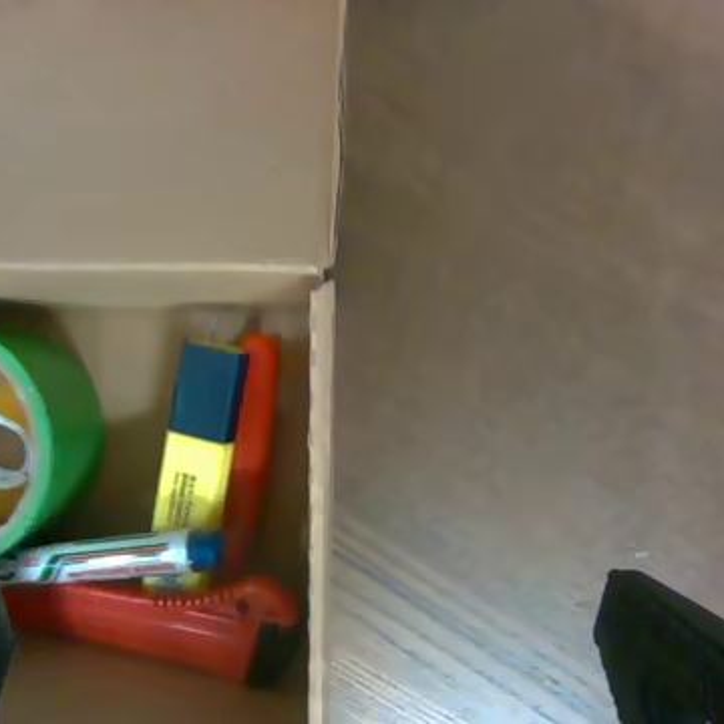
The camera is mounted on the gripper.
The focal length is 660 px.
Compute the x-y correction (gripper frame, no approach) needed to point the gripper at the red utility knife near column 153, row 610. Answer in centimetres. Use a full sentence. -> To line the gripper up with the red utility knife near column 153, row 610 in its own frame, it should move 5.5 cm left and 10.4 cm down.
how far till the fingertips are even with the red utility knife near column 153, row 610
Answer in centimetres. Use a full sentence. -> Only counting the approach direction, the red utility knife near column 153, row 610 is forward of the fingertip plane by 9.9 cm.
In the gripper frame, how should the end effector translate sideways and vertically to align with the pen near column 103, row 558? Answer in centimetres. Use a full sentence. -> The alignment correction needed for the pen near column 103, row 558 in the gripper frame is 7.2 cm left and 8.7 cm down.
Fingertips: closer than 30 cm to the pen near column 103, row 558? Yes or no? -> Yes
